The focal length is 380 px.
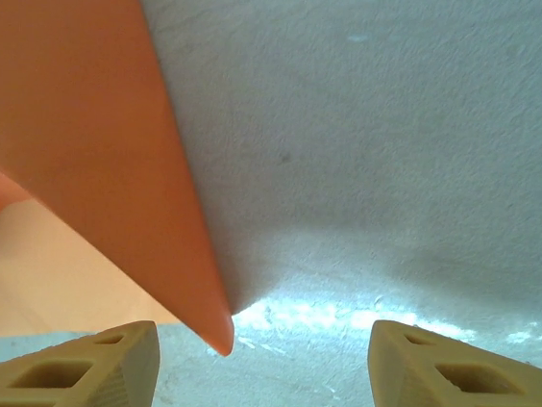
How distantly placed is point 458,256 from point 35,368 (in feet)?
0.339

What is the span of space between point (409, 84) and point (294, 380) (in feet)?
0.336

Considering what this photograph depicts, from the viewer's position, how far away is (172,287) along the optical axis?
0.112m

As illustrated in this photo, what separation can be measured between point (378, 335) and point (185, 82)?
92 mm

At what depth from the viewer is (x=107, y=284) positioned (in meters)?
0.152

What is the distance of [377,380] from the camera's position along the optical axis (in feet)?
0.295

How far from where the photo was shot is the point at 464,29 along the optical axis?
0.092m

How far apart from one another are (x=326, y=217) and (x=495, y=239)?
45mm

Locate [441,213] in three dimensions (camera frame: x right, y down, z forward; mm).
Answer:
(46, 3, 104)

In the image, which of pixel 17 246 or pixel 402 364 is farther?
pixel 17 246

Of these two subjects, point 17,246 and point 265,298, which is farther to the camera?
point 17,246

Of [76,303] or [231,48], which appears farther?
[76,303]

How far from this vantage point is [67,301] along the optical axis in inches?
6.40

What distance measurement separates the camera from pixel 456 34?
9.3cm

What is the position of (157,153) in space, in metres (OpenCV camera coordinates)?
(-0.035, -0.015, 0.115)

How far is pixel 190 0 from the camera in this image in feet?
0.372

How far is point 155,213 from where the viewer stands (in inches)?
4.39

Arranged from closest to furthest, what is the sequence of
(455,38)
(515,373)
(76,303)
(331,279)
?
(515,373), (455,38), (331,279), (76,303)

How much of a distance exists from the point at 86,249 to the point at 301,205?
0.306 feet

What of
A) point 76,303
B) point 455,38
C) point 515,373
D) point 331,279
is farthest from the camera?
point 76,303

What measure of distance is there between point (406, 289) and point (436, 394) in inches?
2.05

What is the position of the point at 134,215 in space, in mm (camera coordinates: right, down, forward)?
(-39, 3, 105)

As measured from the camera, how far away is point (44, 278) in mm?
164
